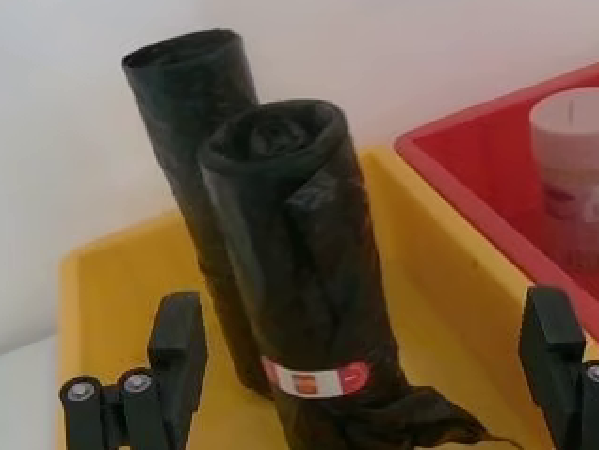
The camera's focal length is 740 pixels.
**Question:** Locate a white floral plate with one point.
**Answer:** can't see any white floral plate

